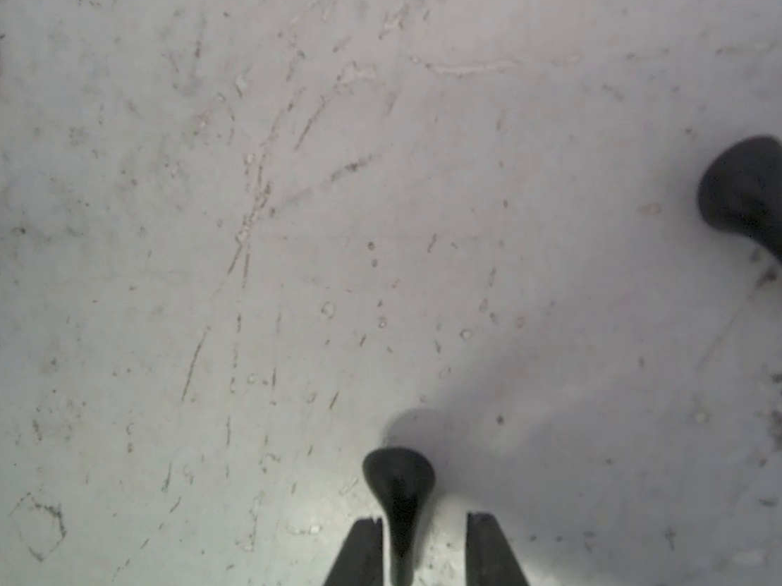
- In the camera image, which side of the hand is the black earbud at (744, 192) on: right or left?
[A] left
[B] right
- B
- Would the gripper fingertips overshoot the black earbud given a forward move of 2.8 cm?
[A] Yes
[B] No
- A
- Should the gripper go up or down in the frame to approach the black earbud?
[A] up
[B] down
- A
